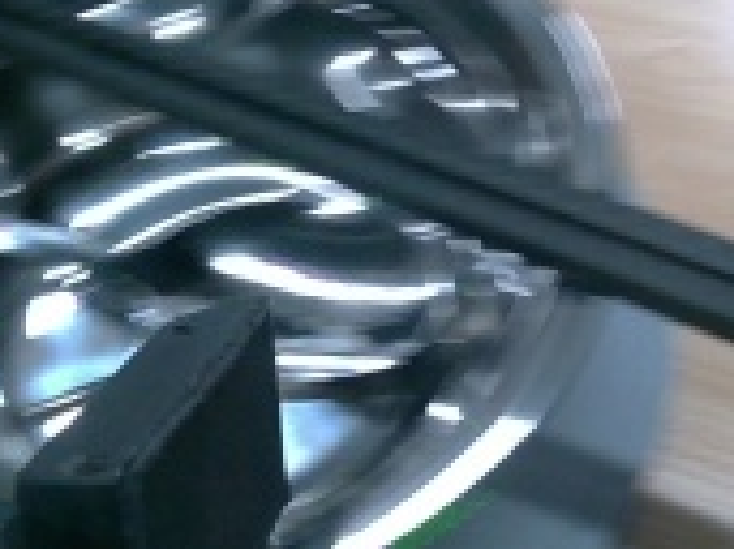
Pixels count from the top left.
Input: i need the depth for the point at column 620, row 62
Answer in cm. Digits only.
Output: 20.7
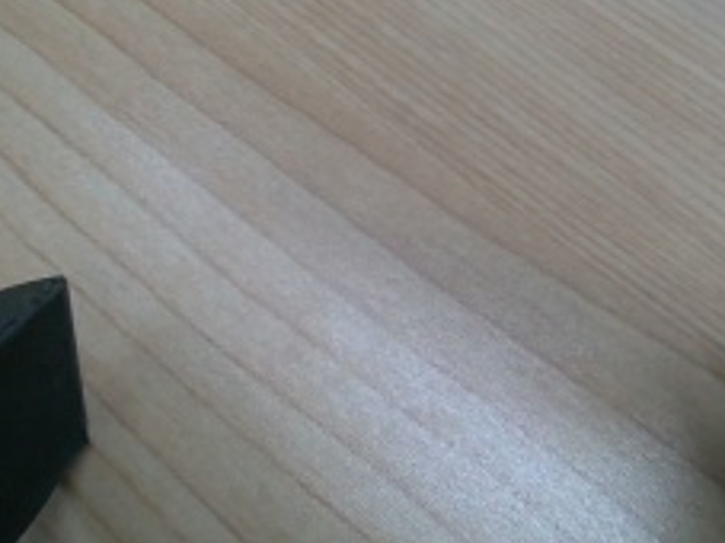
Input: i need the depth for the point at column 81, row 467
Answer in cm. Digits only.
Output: 9.2
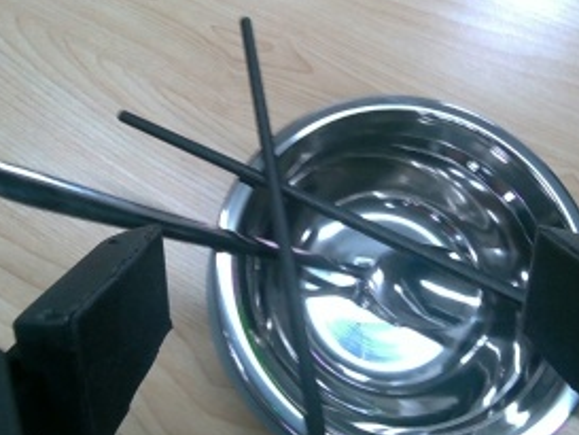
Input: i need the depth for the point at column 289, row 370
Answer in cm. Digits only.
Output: 15.4
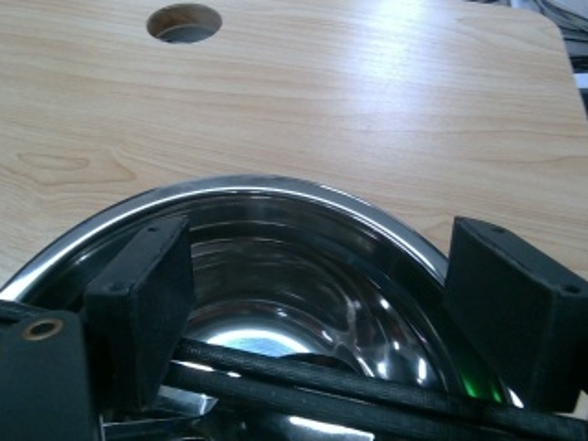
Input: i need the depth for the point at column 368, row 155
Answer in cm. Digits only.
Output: 20.2
